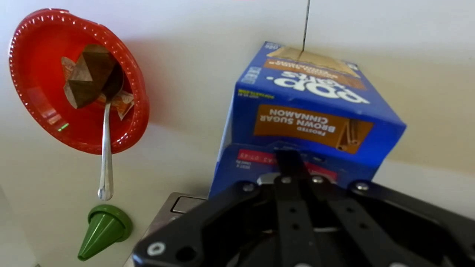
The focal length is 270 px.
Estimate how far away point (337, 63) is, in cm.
23.7
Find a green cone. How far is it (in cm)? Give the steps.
Pixel: (109, 229)
Opposite edges: (90, 211), (108, 246)
Apparent size = sqrt((108 - 90)^2 + (246 - 211)^2) = 39 px
Physical size ≈ 6.2 cm
Distance from the camera = focal length * physical size / apparent size = 270 * 6.2 / 39 = 42.9 cm
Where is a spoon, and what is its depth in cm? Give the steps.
Pixel: (112, 87)
Opposite edges: (102, 199), (114, 66)
Apparent size = sqrt((114 - 102)^2 + (199 - 66)^2) = 134 px
Physical size ≈ 14.5 cm
Distance from the camera = focal length * physical size / apparent size = 270 * 14.5 / 134 = 29.2 cm
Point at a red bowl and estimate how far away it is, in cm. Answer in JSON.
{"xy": [53, 35], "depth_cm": 27.4}
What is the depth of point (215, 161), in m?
0.338
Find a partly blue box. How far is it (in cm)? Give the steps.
Pixel: (309, 106)
Opposite edges: (228, 115), (386, 155)
Apparent size = sqrt((386 - 228)^2 + (155 - 115)^2) = 163 px
Physical size ≈ 8.9 cm
Distance from the camera = focal length * physical size / apparent size = 270 * 8.9 / 163 = 14.7 cm
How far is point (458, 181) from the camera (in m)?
0.286
